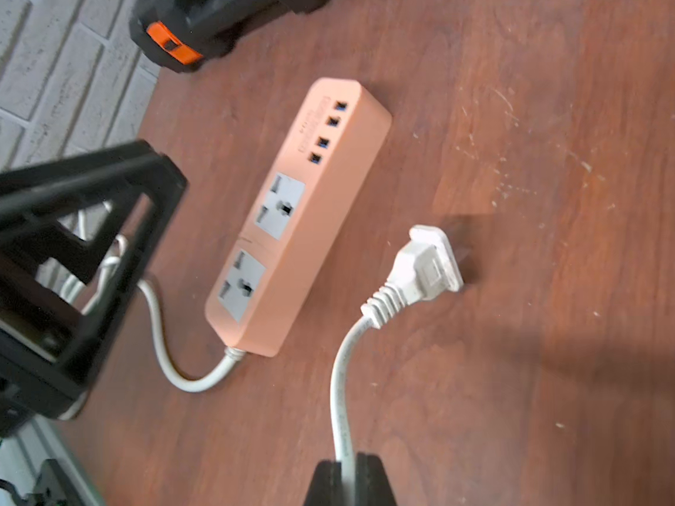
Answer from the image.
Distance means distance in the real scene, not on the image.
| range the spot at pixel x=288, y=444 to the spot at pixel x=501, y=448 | 11.7 centimeters |
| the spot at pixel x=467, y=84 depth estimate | 21.1 centimeters |
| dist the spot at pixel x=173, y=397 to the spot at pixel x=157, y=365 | 4.1 centimeters |
